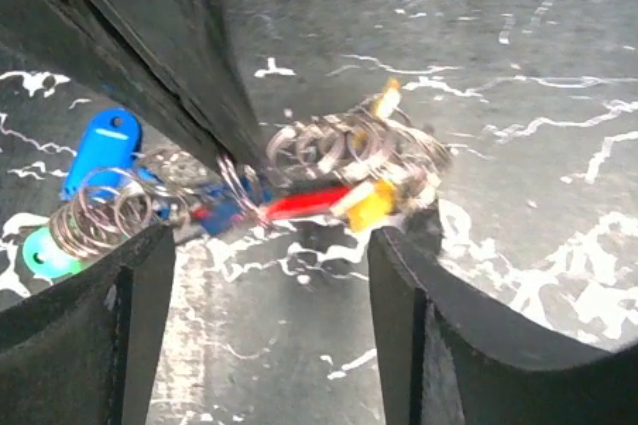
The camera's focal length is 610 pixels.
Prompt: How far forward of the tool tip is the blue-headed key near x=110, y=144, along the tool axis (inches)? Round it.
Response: Depth-wise, along the approach, the blue-headed key near x=110, y=144 lies in front of the fingers by 4 inches.

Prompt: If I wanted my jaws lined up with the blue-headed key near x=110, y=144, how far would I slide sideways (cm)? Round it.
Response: Measured left/right from the fingertips, the blue-headed key near x=110, y=144 sits 7 centimeters to the left.

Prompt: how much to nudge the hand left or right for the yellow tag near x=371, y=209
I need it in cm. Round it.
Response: The lateral move that lines the hand up with the yellow tag near x=371, y=209 is 3 centimeters to the right.

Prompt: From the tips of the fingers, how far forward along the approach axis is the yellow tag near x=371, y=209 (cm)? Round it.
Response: Along the gripper's pointing direction, the yellow tag near x=371, y=209 lies ahead of the fingertips by 3 centimeters.

